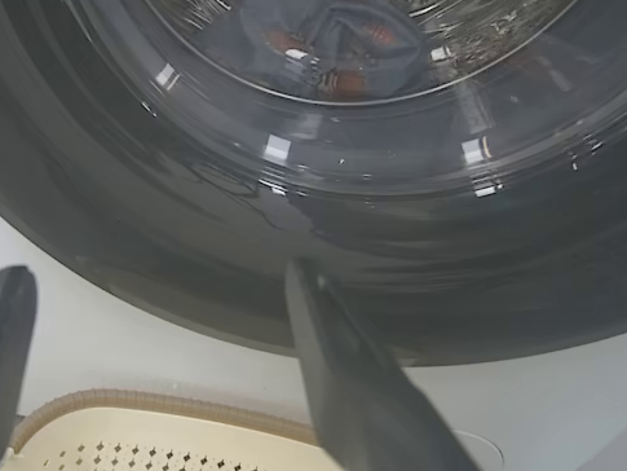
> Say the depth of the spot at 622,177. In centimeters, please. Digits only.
31.2
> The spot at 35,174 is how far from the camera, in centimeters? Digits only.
27.8
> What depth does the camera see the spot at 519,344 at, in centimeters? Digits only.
34.4
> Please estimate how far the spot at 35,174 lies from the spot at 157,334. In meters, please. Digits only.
0.158
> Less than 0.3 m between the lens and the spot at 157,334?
no
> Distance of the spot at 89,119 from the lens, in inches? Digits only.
10.9
